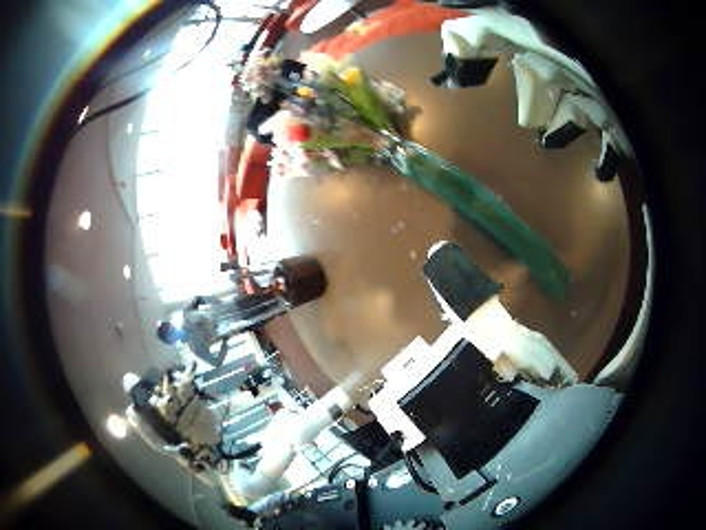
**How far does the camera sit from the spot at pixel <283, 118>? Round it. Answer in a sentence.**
The distance between the lens and the spot at pixel <283, 118> is 8 inches.

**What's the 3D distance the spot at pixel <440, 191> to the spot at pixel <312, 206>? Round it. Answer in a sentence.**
The segment joining the spot at pixel <440, 191> and the spot at pixel <312, 206> has a length of 11 inches.

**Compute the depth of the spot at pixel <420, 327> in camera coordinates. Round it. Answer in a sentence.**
The distance from the camera to the spot at pixel <420, 327> is 9 inches.

